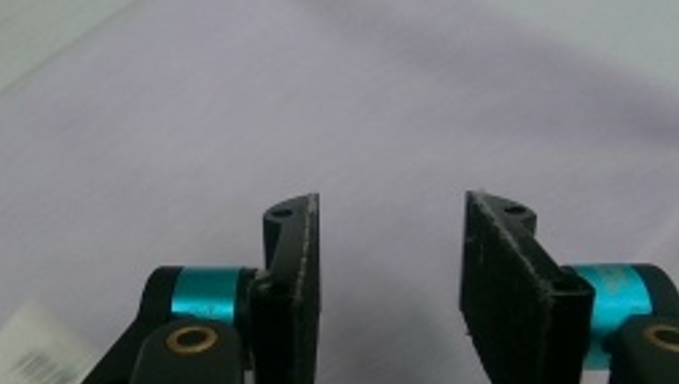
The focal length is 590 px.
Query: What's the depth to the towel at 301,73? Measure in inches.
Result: ~8.6 inches
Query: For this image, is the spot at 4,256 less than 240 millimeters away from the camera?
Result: yes
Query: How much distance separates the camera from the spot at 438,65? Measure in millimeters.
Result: ~222 millimeters
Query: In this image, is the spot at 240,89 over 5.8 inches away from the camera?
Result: yes
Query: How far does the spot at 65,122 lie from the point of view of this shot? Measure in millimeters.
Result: ~205 millimeters
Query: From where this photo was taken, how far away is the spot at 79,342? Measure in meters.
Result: ~0.151 meters
